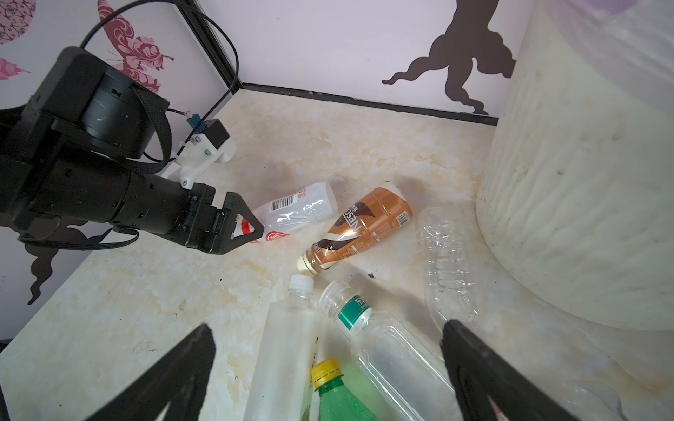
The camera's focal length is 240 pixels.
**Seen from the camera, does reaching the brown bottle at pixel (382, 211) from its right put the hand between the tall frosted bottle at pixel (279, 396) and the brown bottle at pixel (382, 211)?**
no

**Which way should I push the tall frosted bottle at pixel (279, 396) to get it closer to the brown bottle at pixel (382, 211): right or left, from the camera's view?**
right

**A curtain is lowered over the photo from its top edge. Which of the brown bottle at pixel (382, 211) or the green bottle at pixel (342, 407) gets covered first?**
the brown bottle

